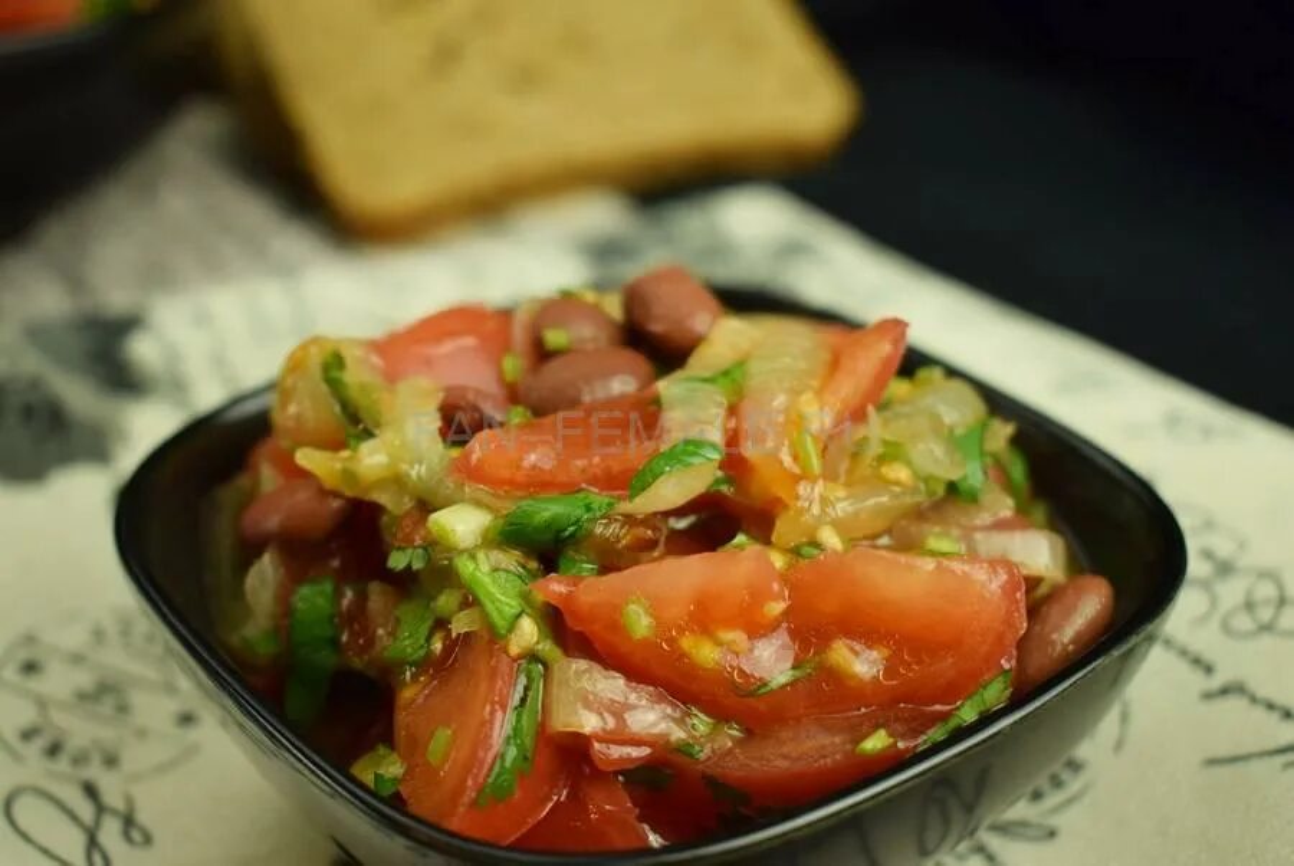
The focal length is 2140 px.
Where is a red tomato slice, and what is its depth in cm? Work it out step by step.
Position in the image: (897, 630)
Edge pixels: (751, 699), (1024, 604)
Apparent span = sqrt((1024 - 751)^2 + (699 - 604)^2) = 289 px
Physical span: about 3.1 cm
Depth = focal length * physical span / apparent span = 2140 * 3.1 / 289 = 23.0 cm
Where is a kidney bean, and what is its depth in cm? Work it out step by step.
Position in the image: (585, 379)
Edge pixels: (521, 393), (650, 364)
Apparent span = sqrt((650 - 521)^2 + (393 - 364)^2) = 132 px
Physical span: about 1.6 cm
Depth = focal length * physical span / apparent span = 2140 * 1.6 / 132 = 25.9 cm
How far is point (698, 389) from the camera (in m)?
0.256
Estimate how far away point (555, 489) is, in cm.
24.7
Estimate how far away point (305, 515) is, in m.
0.254
